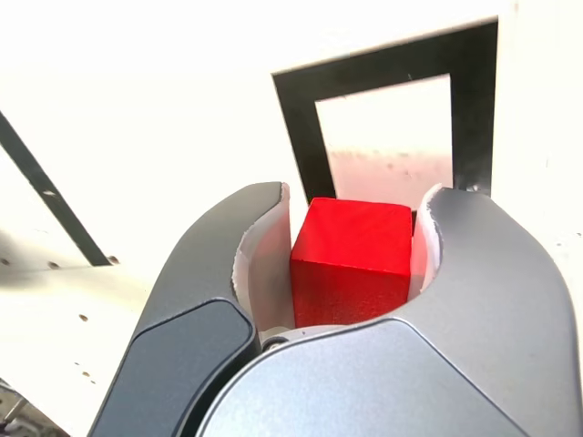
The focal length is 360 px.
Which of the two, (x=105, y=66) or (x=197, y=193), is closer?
(x=105, y=66)

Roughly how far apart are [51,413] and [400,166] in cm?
59.0

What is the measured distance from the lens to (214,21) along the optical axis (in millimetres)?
163

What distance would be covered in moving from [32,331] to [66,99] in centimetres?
29.2

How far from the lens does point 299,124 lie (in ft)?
0.600

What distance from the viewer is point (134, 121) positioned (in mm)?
201

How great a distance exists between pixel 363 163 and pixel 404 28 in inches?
2.56

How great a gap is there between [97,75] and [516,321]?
213mm

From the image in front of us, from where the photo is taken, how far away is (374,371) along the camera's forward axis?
0.055m

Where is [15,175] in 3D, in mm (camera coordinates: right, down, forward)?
(-189, -30, 244)

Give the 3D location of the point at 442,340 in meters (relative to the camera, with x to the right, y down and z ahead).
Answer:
(0.025, 0.020, 0.058)

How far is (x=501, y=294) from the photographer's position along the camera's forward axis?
0.065m

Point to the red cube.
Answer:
(351,259)

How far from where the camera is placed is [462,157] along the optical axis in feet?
0.579

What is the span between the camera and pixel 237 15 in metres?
0.159

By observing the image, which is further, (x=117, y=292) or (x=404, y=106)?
(x=117, y=292)

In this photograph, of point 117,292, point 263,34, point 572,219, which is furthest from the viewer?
point 117,292

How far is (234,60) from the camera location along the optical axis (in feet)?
0.560
